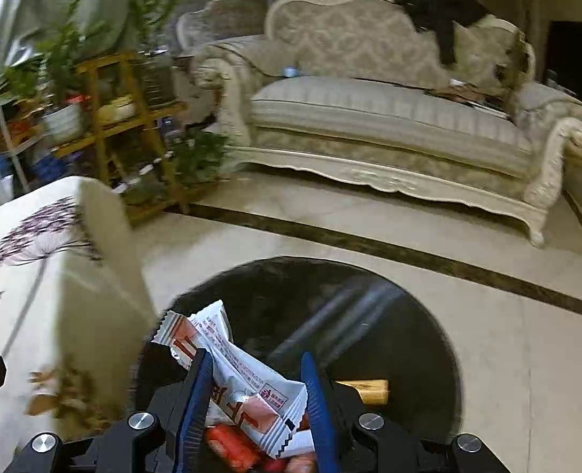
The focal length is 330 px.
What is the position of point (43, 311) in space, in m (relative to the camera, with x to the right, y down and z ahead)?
(-0.178, 0.049, 0.184)

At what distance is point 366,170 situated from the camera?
1.407 metres

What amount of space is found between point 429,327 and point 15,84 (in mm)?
1399

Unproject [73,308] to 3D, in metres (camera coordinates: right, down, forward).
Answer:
(-0.166, 0.051, 0.209)

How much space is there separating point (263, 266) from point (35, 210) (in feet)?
0.946

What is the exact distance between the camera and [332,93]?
4.271ft

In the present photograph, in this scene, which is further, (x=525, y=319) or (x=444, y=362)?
(x=525, y=319)

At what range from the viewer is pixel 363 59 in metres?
1.646

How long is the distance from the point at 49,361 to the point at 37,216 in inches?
8.93

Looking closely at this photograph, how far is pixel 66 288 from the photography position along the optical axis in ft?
0.702

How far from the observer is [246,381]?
10.8cm

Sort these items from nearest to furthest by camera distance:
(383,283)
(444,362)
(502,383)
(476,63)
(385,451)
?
1. (385,451)
2. (444,362)
3. (383,283)
4. (502,383)
5. (476,63)

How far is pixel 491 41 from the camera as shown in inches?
52.66

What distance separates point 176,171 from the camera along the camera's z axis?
1364 millimetres

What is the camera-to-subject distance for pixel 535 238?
1.214m

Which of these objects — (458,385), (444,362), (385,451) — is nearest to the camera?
(385,451)

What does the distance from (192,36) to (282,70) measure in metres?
1.473

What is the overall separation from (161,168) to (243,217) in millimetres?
446

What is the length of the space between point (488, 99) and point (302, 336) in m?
1.474

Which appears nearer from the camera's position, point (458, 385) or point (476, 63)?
point (458, 385)

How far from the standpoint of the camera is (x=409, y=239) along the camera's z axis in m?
1.256

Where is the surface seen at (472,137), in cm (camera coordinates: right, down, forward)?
(71.2, -40.6, 111.5)

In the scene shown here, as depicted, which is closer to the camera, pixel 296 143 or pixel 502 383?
pixel 502 383
